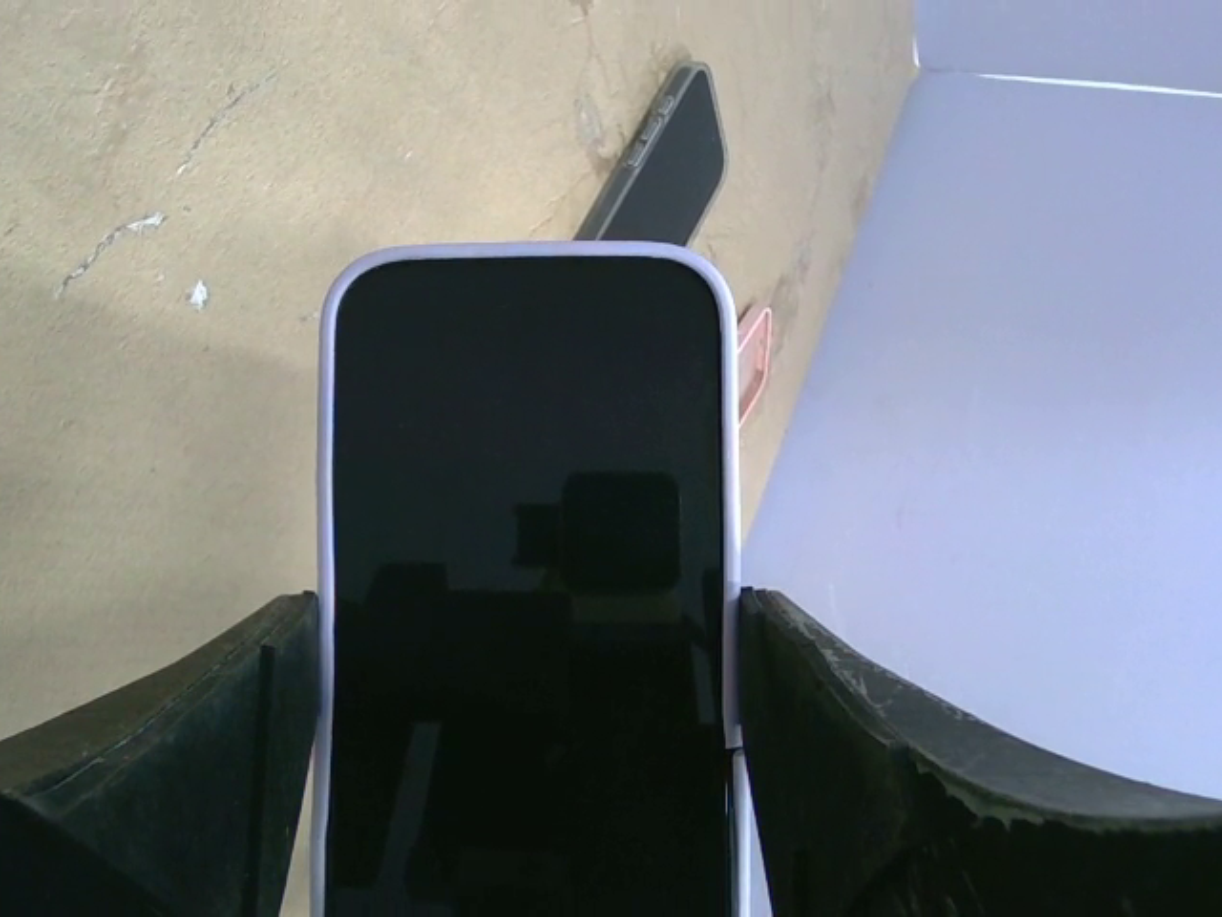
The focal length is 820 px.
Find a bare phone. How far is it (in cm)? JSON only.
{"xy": [529, 774], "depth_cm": 14.4}
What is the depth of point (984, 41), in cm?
72.9
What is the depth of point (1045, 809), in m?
0.05
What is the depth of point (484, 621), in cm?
14.4
